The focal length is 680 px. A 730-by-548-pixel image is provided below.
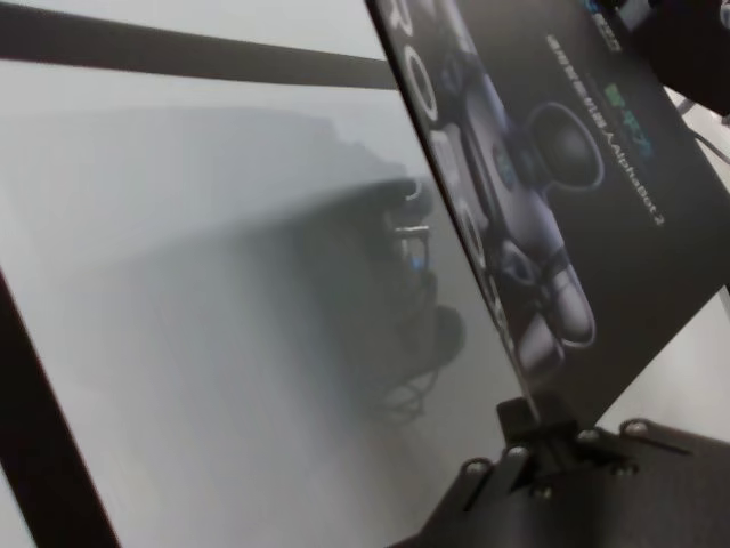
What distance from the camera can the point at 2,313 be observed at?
0.227 meters
